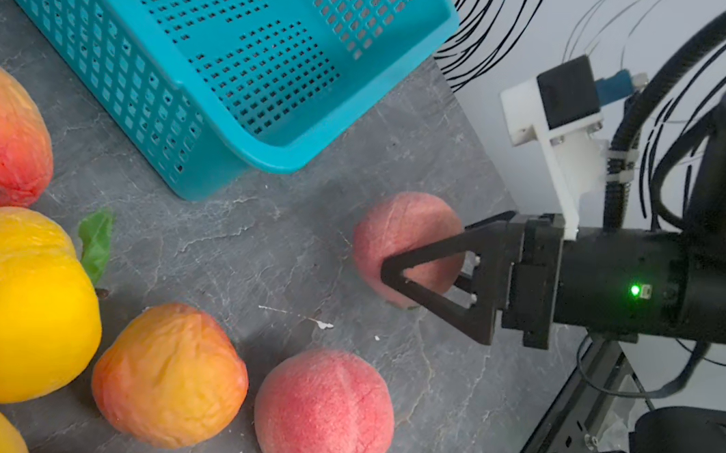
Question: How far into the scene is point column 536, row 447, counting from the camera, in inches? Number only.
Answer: 18.3

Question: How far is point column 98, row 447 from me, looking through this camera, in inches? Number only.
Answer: 7.9

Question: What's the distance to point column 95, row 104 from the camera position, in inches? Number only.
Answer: 11.4

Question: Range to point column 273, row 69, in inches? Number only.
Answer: 17.2

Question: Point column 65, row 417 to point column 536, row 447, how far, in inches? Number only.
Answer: 16.8

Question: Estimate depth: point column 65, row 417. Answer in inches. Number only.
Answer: 7.7

